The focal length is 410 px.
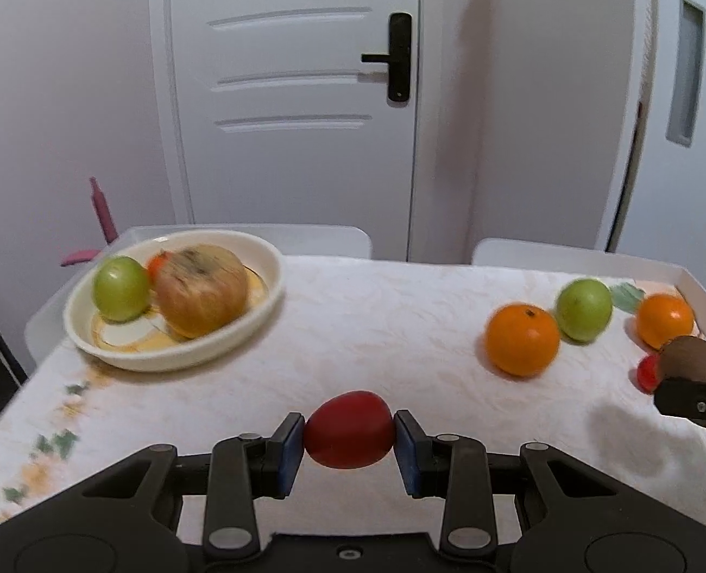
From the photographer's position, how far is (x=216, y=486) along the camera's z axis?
74mm

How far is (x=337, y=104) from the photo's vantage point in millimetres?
1151

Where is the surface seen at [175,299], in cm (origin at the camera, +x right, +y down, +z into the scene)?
(-12.4, 0.7, 26.6)

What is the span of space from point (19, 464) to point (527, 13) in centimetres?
99.1

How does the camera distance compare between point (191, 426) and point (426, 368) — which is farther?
point (426, 368)

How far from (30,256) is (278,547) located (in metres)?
0.958

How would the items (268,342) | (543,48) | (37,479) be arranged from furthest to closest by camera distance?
(543,48), (268,342), (37,479)

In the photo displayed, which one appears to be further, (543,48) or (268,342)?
(543,48)

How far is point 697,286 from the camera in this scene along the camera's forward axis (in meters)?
0.340

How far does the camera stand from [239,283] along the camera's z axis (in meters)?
0.290

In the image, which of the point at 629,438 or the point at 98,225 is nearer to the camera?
the point at 629,438

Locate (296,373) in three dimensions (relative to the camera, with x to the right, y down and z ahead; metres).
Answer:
(-0.041, 0.061, 0.284)

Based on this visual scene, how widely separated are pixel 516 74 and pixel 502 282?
2.057ft

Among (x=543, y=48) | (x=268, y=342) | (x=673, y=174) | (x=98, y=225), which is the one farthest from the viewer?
(x=98, y=225)

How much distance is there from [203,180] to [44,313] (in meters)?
1.126

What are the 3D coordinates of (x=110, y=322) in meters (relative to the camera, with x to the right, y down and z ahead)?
(-0.219, 0.028, 0.319)

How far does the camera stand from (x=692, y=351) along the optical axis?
14.6cm

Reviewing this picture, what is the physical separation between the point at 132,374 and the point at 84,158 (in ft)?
2.890

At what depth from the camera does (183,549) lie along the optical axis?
0.051 m

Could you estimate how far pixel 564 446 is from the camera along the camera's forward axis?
0.731 ft

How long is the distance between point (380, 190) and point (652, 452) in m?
1.164

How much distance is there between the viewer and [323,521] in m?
0.186

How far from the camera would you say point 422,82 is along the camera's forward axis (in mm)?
1082
